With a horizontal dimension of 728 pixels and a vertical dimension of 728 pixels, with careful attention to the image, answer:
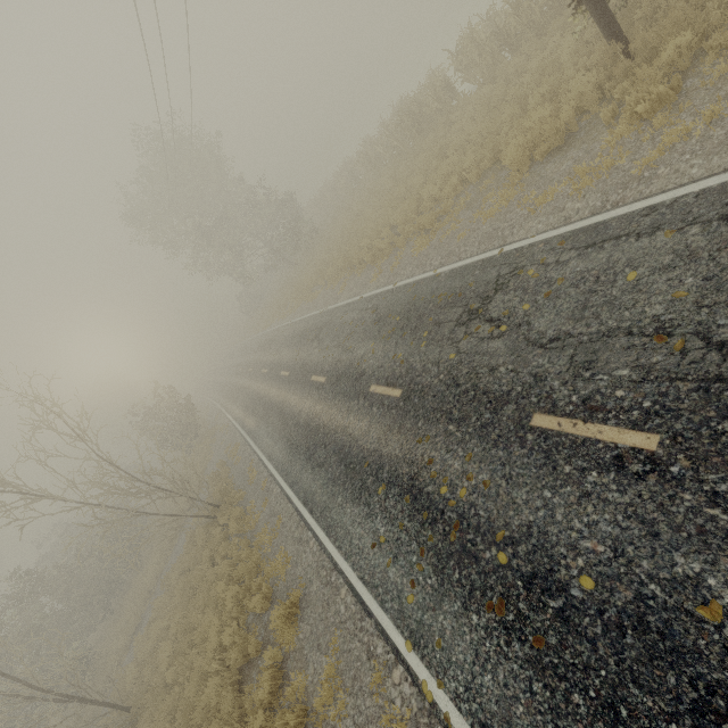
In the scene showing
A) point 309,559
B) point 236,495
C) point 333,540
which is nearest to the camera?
point 333,540

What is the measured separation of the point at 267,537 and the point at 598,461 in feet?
31.0

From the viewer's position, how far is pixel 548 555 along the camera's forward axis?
4.07 meters

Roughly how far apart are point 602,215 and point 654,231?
45.9 inches

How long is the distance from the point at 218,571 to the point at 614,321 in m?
13.3

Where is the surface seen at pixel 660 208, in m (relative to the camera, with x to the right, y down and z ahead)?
(4.18, -2.19, 5.13)

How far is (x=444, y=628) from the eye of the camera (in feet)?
15.6

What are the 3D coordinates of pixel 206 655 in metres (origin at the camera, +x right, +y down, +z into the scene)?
(-4.53, 8.40, 10.48)

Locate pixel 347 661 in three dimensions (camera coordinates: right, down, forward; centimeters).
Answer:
(-28, 500, 612)

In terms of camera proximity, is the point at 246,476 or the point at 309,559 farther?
the point at 246,476

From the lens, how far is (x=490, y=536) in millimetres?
4766

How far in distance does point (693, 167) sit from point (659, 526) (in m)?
5.04

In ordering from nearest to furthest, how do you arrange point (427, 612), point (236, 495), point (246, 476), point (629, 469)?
point (629, 469) < point (427, 612) < point (236, 495) < point (246, 476)

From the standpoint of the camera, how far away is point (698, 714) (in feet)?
8.91

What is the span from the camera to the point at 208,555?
47.0ft

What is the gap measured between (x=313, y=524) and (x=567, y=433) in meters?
6.49

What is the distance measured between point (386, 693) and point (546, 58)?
577 inches

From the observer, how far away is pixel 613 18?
741cm

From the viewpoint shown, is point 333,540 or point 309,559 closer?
point 333,540

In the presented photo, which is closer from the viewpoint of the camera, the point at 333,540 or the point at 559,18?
the point at 333,540

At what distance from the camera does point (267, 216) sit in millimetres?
31125

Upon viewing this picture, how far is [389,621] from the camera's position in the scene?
5582 mm

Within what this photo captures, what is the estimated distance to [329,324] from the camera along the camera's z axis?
620 inches
